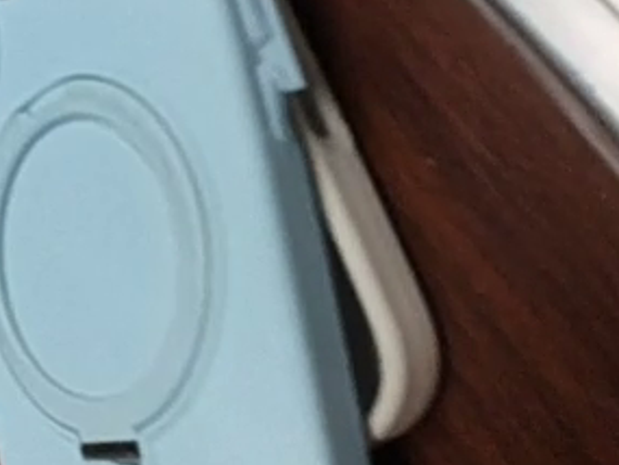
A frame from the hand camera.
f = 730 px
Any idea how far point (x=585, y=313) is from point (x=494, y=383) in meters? They're about 0.017 metres apart.
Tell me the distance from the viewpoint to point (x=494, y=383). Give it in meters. Somewhere near 0.099 metres.
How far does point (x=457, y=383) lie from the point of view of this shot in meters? Close to 0.103 metres.
